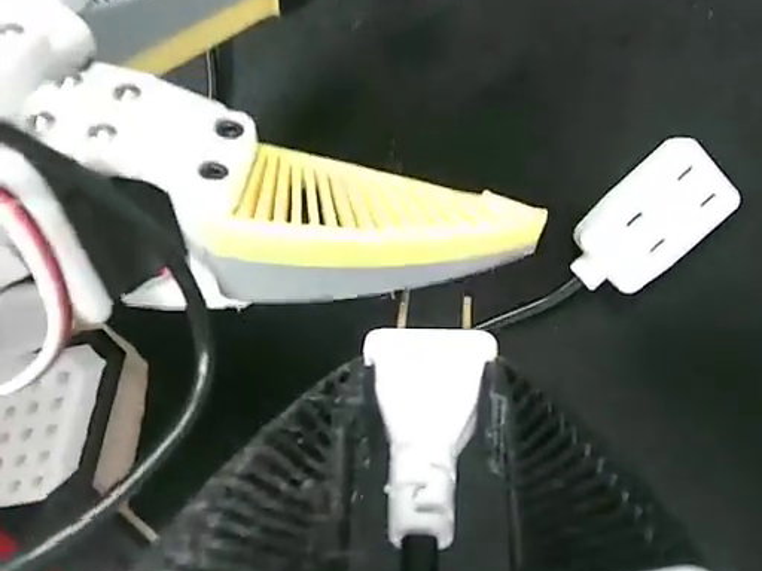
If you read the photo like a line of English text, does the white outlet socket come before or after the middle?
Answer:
after
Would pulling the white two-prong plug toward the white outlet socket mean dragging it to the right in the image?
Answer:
yes
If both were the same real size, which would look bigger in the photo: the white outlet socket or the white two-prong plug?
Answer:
the white two-prong plug
